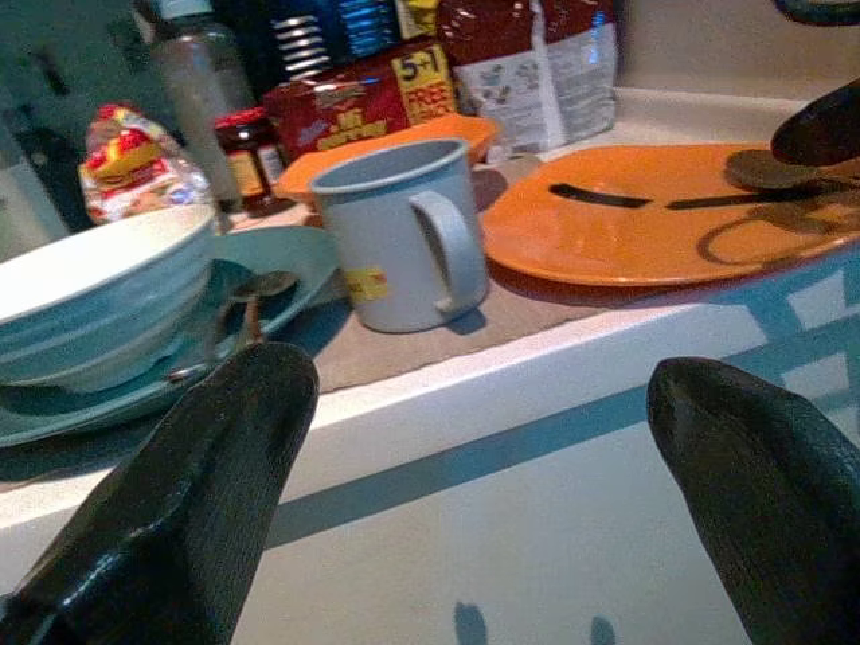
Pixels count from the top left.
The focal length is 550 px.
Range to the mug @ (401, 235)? It's about 24.5 centimetres away.
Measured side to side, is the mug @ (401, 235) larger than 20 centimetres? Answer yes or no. no
